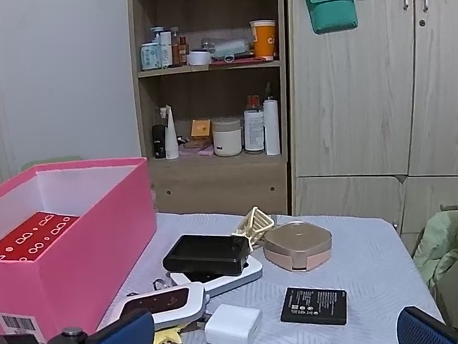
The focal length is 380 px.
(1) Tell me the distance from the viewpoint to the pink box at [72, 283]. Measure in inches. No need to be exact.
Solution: 12 in
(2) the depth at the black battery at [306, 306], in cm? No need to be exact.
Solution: 38 cm
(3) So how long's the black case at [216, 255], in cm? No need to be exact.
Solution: 9 cm
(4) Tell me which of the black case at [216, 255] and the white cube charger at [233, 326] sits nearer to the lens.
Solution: the white cube charger
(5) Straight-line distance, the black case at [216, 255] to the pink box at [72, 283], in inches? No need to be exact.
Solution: 7 in
